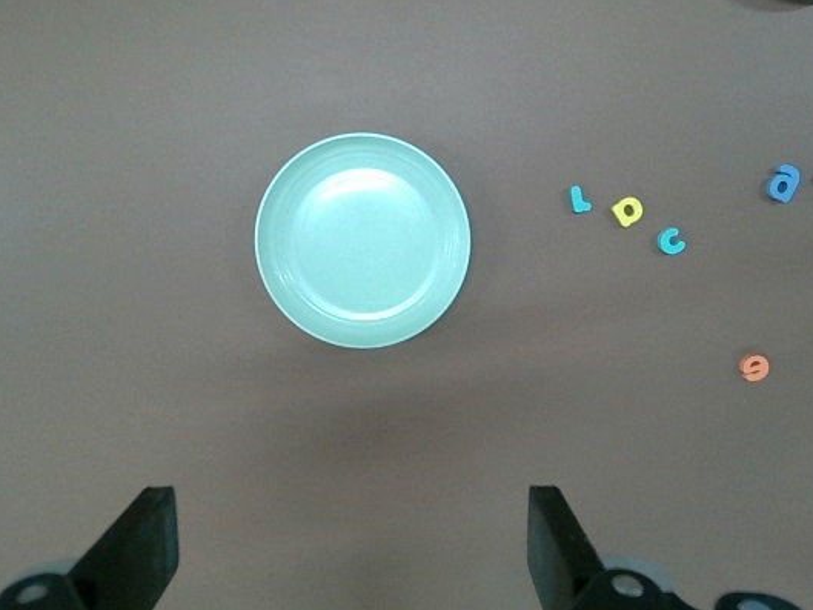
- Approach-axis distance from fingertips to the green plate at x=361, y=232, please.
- 40.5 centimetres
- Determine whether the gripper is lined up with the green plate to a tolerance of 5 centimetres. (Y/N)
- N
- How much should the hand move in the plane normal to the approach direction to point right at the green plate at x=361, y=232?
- 1.9 centimetres to the left, 6.6 centimetres up
